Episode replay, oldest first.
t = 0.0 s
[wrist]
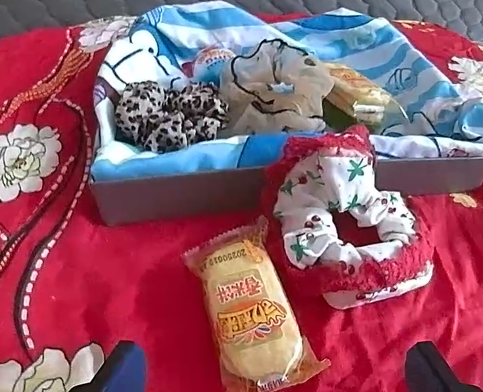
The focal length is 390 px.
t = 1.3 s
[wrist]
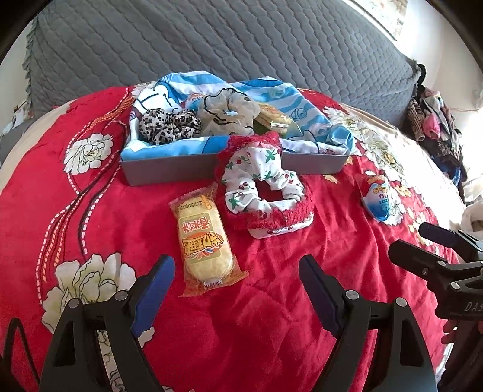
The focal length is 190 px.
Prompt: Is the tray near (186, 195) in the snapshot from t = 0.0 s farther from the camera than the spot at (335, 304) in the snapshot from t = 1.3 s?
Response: yep

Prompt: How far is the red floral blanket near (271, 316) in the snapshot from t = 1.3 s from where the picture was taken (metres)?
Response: ~0.128 m

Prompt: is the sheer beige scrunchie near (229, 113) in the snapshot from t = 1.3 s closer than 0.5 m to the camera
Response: yep

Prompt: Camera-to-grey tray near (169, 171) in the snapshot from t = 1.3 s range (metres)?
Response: ~0.192 m

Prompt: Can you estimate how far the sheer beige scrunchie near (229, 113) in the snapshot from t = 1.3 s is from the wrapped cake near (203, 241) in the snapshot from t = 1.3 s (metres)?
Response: ~0.165 m

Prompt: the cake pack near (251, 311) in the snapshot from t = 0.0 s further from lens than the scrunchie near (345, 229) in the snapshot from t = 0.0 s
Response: nope

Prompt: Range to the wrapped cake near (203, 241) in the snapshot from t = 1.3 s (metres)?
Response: ~0.144 m

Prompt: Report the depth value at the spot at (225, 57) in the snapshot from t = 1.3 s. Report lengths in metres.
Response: ~0.452 m

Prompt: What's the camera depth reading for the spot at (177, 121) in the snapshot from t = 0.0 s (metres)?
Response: ~0.255 m

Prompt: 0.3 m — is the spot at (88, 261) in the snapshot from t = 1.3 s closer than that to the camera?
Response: yep

